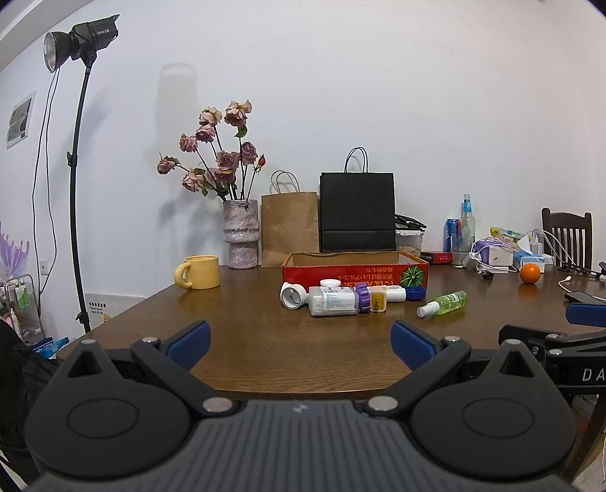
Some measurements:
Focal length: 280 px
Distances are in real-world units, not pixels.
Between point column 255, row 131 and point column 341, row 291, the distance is 31 inches.
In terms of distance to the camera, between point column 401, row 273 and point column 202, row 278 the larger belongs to point column 202, row 278.
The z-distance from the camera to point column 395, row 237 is 37 inches.
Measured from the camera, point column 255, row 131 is 40 inches away.
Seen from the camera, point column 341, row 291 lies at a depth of 19 inches.
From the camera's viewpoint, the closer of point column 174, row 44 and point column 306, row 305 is point column 306, row 305.
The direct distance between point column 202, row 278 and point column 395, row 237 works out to 25 inches.
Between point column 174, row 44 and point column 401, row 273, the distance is 54 inches.
